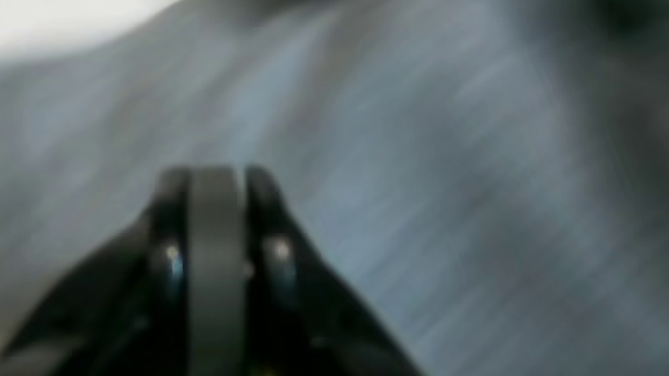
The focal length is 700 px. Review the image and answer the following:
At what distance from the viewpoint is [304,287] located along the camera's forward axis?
0.09m

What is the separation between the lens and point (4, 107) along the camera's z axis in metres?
0.20

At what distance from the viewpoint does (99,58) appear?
209 mm

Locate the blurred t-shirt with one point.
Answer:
[401, 204]

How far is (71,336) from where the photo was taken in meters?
0.08

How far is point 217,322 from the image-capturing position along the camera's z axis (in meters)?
0.10

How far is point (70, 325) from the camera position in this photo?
0.265 feet

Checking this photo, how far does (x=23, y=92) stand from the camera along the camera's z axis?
0.659 ft

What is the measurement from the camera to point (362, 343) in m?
0.08

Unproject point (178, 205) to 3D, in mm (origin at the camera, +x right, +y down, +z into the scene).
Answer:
(-25, 3, 107)
